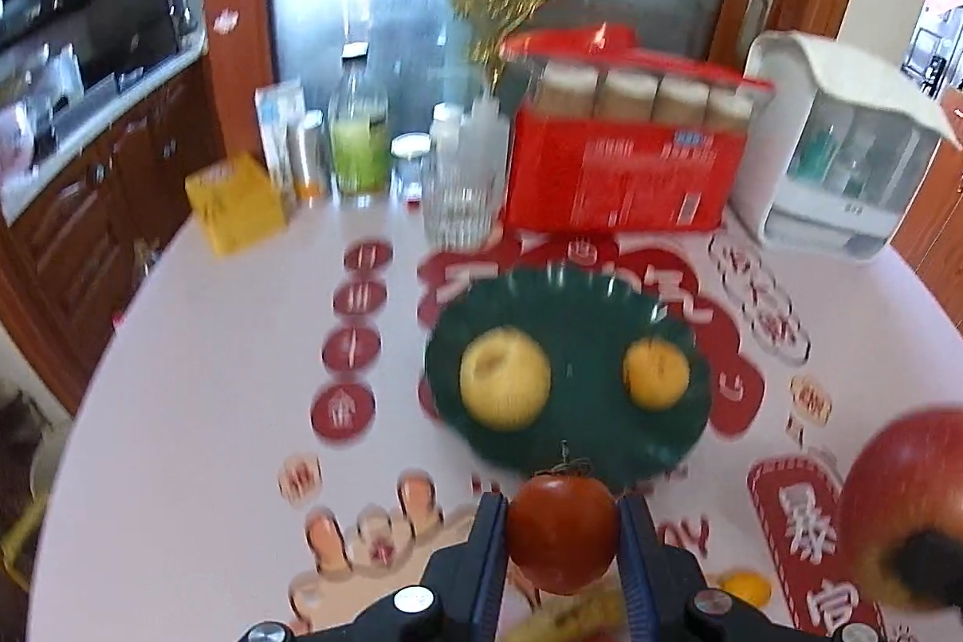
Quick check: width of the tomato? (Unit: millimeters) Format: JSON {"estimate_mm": 30}
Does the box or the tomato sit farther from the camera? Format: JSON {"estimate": "box"}
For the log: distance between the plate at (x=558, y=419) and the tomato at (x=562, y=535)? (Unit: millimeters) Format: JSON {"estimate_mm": 275}
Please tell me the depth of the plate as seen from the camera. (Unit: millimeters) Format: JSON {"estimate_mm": 387}
